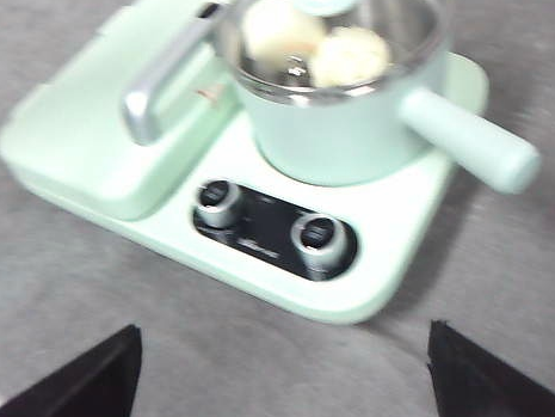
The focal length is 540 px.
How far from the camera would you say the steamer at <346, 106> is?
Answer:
13 inches.
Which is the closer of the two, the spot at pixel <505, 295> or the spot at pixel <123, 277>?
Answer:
The spot at pixel <505, 295>.
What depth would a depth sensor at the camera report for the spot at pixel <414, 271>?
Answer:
16 inches.
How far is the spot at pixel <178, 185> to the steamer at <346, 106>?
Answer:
6 inches.
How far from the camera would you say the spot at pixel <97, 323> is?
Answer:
17 inches.
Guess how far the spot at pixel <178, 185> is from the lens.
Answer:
17 inches.
